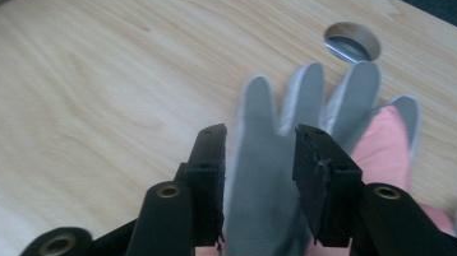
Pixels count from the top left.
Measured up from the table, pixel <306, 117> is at 0.026 m.
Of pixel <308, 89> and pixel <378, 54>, pixel <378, 54> is lower.
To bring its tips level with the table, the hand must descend 0.068 m.
